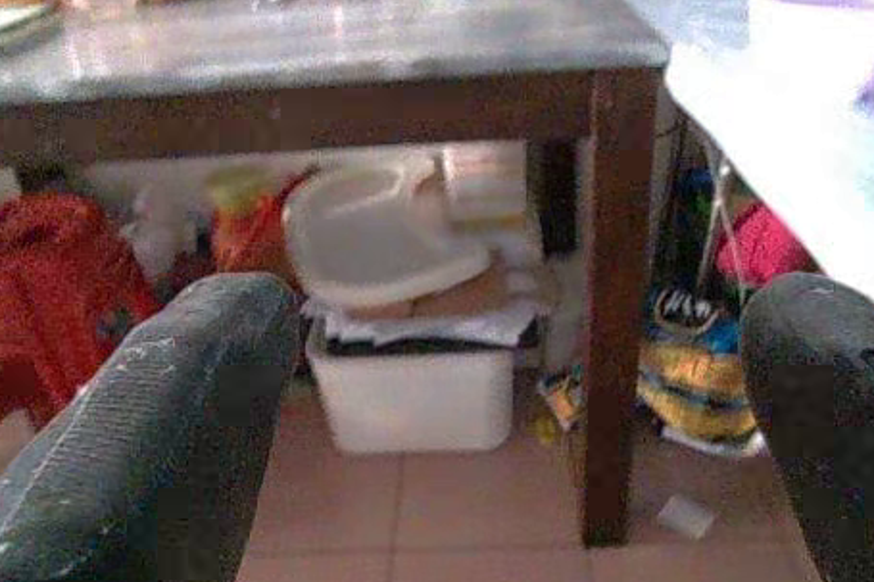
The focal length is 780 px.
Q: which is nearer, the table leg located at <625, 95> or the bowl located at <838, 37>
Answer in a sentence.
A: In the depth comparison of the table leg located at <625, 95> and the bowl located at <838, 37>, the closer one is the bowl.
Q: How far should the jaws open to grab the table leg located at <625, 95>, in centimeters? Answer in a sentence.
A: The true width of the table leg located at <625, 95> is 5.8 cm.
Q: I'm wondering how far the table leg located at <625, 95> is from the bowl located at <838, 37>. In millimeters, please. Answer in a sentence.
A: A string stretched from the bowl located at <838, 37> to the table leg located at <625, 95> would measure 274 mm.
